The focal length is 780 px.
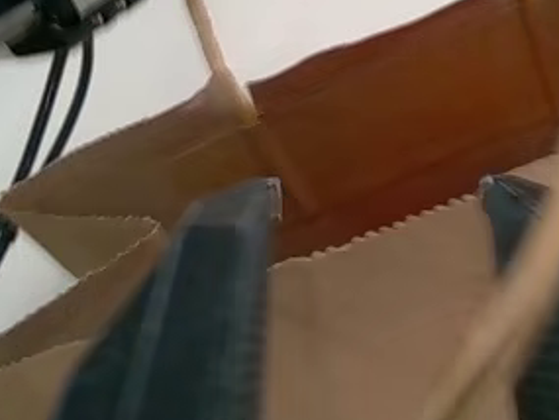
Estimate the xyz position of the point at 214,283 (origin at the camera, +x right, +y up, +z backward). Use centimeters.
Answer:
(-0.6, -0.7, -7.3)

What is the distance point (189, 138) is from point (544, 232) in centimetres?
15.0

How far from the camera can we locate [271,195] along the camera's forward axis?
9.0 cm

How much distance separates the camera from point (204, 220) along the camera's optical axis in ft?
0.275

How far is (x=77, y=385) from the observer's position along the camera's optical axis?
68 millimetres

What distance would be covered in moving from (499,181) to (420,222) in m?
0.028

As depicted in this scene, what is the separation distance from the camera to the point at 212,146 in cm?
21.3

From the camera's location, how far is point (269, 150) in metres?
0.220

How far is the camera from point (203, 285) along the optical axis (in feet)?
0.240

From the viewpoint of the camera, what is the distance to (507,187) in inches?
3.38

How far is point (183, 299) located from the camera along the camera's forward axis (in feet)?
0.236

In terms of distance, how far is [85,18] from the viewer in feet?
0.654

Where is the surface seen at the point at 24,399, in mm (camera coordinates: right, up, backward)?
(-49, -36, -157)

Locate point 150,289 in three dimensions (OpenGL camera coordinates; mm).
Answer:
(-12, -7, -75)
